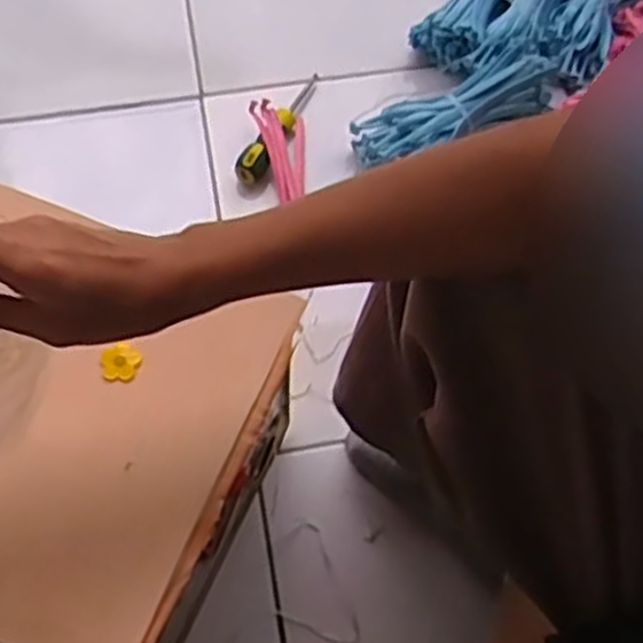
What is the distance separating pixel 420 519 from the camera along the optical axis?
2.317 ft

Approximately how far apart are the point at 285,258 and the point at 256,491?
1.209 ft

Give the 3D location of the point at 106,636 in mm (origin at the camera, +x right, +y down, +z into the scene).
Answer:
(-109, 157, 448)

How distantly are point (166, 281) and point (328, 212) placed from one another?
0.08 meters

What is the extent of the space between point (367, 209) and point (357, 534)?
0.40 metres

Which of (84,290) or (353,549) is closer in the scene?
(84,290)

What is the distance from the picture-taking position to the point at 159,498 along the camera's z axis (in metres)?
0.48

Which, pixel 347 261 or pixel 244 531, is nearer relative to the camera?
pixel 347 261

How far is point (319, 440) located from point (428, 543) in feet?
0.39

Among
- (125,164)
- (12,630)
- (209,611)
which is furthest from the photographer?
(125,164)

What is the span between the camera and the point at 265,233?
383mm

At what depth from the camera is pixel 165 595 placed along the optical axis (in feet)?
1.50

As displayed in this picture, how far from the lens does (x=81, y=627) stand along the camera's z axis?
450 millimetres

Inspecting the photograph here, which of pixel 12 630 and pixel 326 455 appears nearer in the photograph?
pixel 12 630

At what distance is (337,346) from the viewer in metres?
0.75

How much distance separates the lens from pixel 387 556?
0.70 meters

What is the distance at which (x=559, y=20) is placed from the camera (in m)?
0.88

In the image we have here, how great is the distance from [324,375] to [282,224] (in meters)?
0.38

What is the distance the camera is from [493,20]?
2.935 ft

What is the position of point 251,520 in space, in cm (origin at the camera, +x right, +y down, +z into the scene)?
(-5.7, 15.9, 71.2)

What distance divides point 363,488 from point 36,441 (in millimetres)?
317

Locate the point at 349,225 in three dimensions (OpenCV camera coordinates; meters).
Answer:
(0.012, -0.043, 0.377)

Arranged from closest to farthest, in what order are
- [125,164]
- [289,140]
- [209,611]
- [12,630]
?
[12,630] → [209,611] → [289,140] → [125,164]
